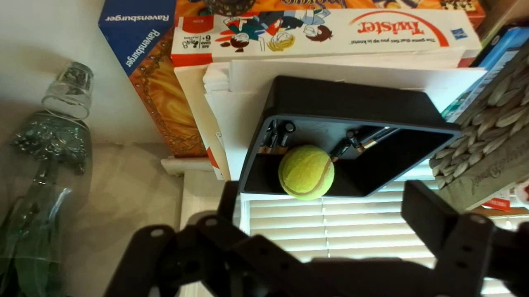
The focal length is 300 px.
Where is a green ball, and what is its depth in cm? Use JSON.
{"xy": [307, 173], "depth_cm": 32.4}
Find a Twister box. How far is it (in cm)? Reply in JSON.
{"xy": [322, 33], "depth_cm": 26.3}
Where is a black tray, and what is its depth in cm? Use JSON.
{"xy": [351, 99], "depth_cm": 24.8}
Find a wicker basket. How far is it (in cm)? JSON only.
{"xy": [487, 136], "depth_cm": 37.6}
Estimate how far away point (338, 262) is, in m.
0.096
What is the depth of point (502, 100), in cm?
35.3
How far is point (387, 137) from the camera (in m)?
0.338
